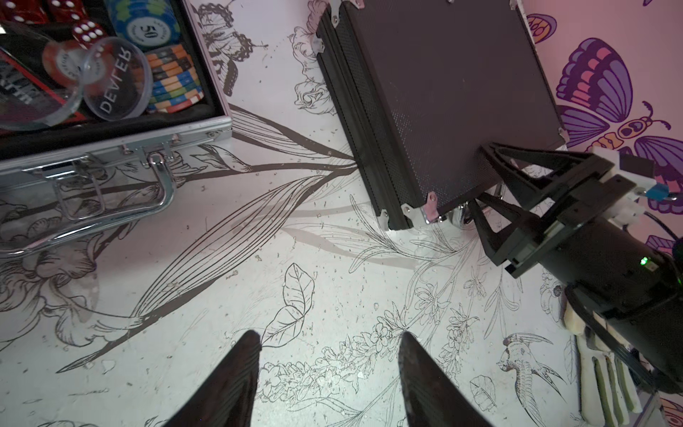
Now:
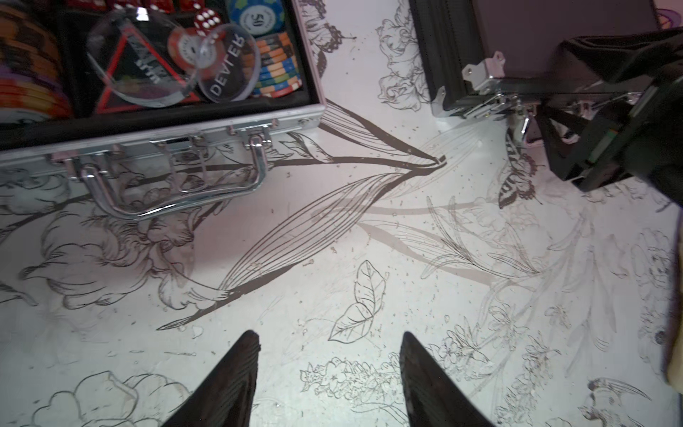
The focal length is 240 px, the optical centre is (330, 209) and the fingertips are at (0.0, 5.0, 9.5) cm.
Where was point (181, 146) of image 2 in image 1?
[65, 171]
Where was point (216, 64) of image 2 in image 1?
[105, 79]
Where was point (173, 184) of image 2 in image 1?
[63, 213]
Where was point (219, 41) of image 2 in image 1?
[106, 54]
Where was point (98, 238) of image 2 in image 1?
out of view
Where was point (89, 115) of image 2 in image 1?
out of view
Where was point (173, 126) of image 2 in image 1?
[52, 151]
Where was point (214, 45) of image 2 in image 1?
[100, 58]
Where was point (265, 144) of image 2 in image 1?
[171, 160]
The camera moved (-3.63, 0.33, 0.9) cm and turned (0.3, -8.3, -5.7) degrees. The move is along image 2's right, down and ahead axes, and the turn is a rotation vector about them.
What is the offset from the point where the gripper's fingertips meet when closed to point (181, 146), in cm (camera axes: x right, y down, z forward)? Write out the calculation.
In image 1: (65, 171)
Lens distortion: small
Without the rotation = (65, 171) rotated by (-0.3, 8.3, 5.7) degrees = (136, 156)
Parallax in x = 136 - 181 = -45 px
Pixels from centre = 136 - 330 = -194 px
Depth = (focal length * move right - pixels from centre * move ahead) / parallax = (240 * (-3.63) - (-194) * 0.9) / (-45) = (-871.2 - (-174.6)) / (-45) = -696.6 / (-45) = 15.5 cm
Right of the camera ≈ -9.6 cm
Down from the camera ≈ -3.8 cm
Offset = (right, down, depth) - fingertips = (-9.6, -3.8, 15.5) - (0.0, 5.0, 9.5) = (-9.6, -8.8, 6.0) cm
Between the fingers? no
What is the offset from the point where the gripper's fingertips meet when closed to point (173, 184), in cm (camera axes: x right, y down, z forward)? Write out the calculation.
In image 1: (63, 213)
Lens distortion: small
Without the rotation = (63, 213) rotated by (-0.3, 8.3, 5.7) degrees = (131, 192)
Parallax in x = 131 - 173 = -42 px
Pixels from centre = 131 - 330 = -199 px
Depth = (focal length * move right - pixels from centre * move ahead) / parallax = (240 * (-3.63) - (-199) * 0.9) / (-42) = (-871.2 - (-179.1)) / (-42) = -692.1 / (-42) = 16.5 cm
Right of the camera = (x - centre x) * depth / focal length = (173 - 330) * 16.5 / 240 = -10.8 cm
Down from the camera = (y - centre y) * depth / focal length = (184 - 209) * 16.5 / 240 = -1.7 cm
Offset = (right, down, depth) - fingertips = (-10.8, -1.7, 16.5) - (0.0, 5.0, 9.5) = (-10.8, -6.7, 7.0) cm
Between the fingers? no
